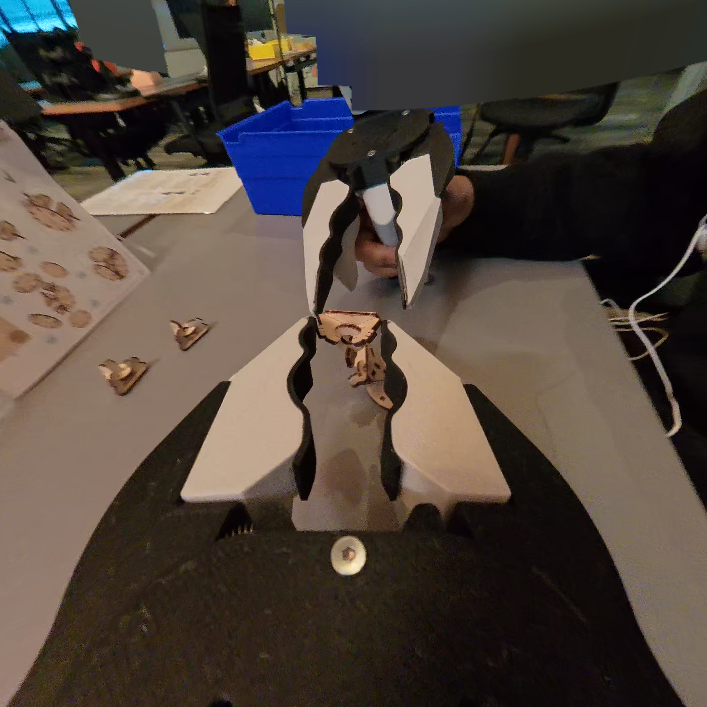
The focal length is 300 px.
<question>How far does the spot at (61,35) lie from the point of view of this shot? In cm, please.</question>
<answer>I'd estimate 158.0 cm.</answer>
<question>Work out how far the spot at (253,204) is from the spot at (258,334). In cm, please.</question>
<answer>About 26.3 cm, straight-line.</answer>
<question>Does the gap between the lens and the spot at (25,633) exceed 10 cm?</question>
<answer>yes</answer>
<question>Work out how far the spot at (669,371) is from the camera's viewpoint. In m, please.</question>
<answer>It's 0.205 m away.</answer>
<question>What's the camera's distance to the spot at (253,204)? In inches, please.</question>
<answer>It's roughly 16.9 in from the lens.</answer>
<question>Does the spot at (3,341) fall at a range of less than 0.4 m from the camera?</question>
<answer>yes</answer>
